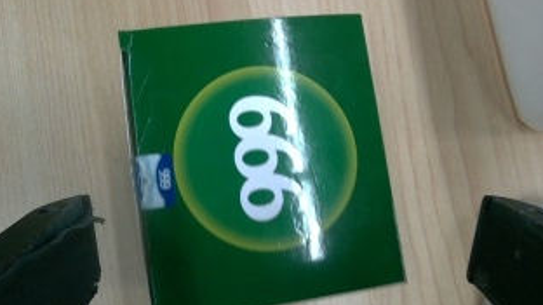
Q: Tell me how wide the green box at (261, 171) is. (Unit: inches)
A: 2.9 in
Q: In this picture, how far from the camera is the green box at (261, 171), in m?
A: 0.109 m
